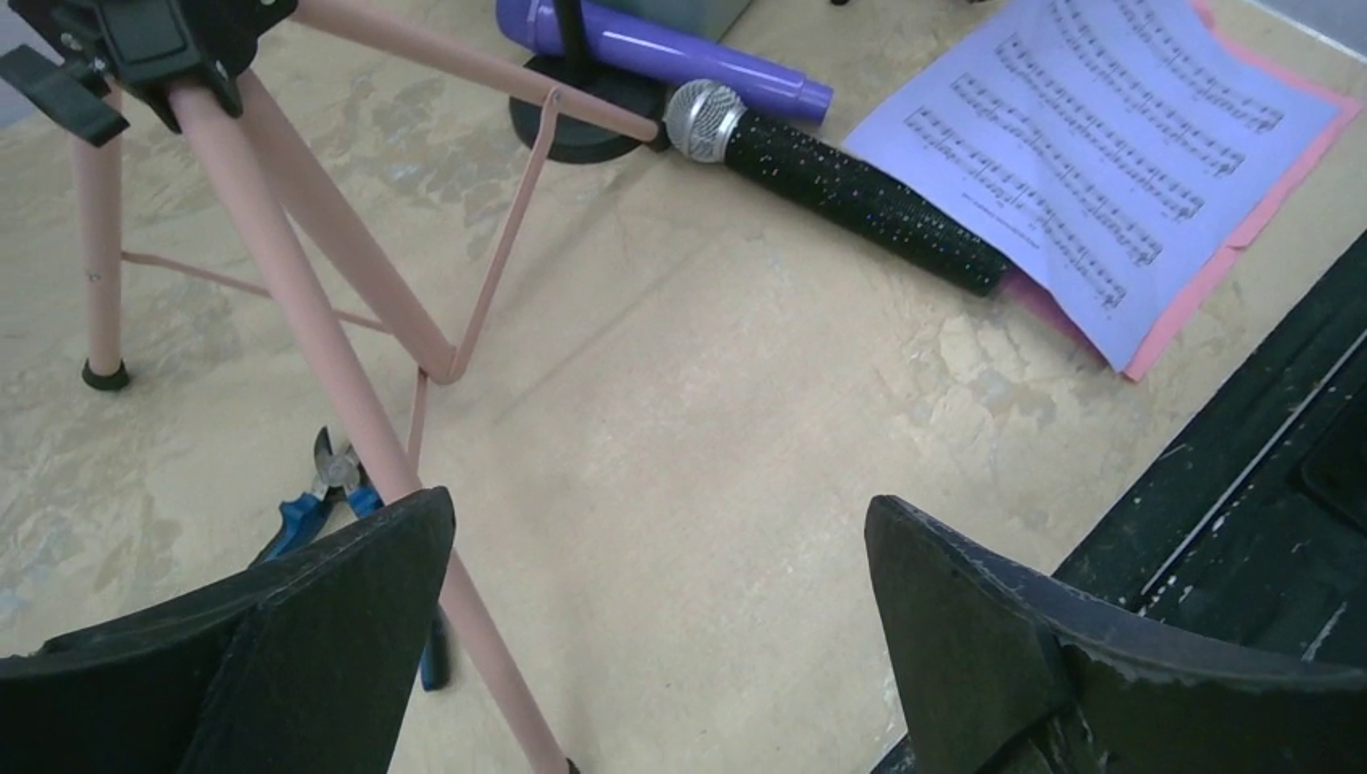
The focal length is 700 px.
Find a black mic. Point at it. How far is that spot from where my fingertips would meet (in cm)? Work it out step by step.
Where the fingertips would meet: at (657, 505), depth ≈ 14.8 cm
Black mic: at (724, 133), depth ≈ 43.7 cm
Ahead = object depth - fingertip depth = 43.7 - 14.8 = 28.9 cm
Right of the fingertips ≈ 2.8 cm
Down from the fingertips ≈ -18.6 cm
Distance = √(ahead² + right² + down²) = √(28.9² + 2.8² + (-18.6)²) = 34.5 cm
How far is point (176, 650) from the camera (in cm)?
6.8
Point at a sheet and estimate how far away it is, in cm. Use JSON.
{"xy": [1084, 133], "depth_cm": 45.6}
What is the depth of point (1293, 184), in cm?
44.9
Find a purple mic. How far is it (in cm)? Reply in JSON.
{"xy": [634, 44], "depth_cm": 45.9}
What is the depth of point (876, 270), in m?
0.433
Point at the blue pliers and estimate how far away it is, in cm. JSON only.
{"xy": [339, 474], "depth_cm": 36.8}
